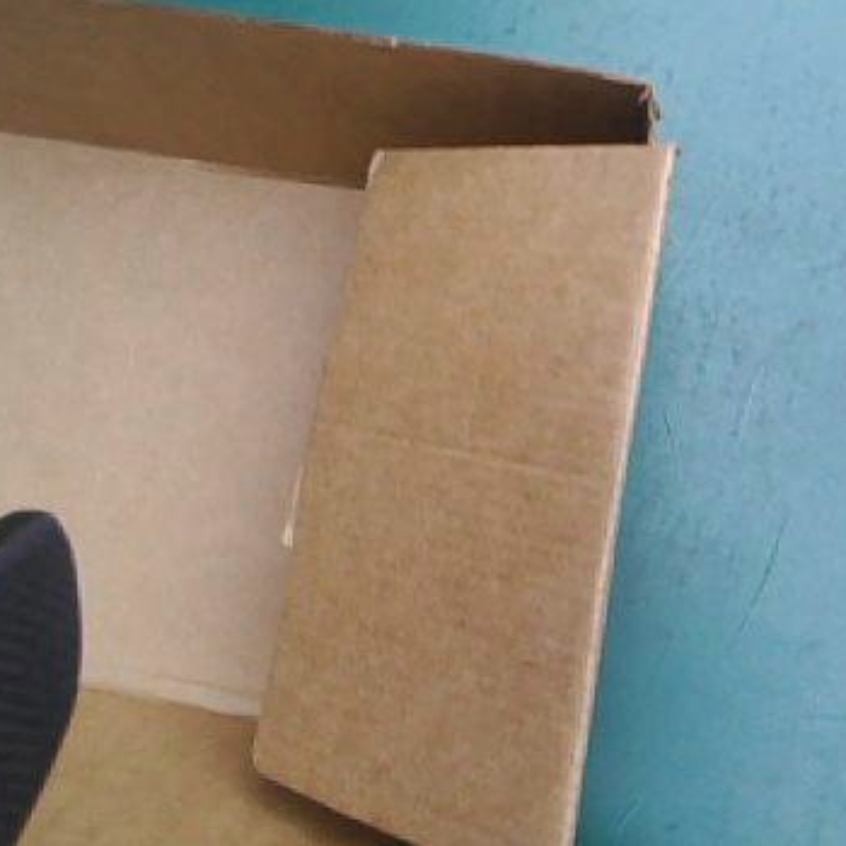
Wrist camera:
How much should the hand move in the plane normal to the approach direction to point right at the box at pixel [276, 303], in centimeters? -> You'd move 8.1 cm left and 7.6 cm down.
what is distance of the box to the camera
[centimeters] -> Roughly 40.9 cm.
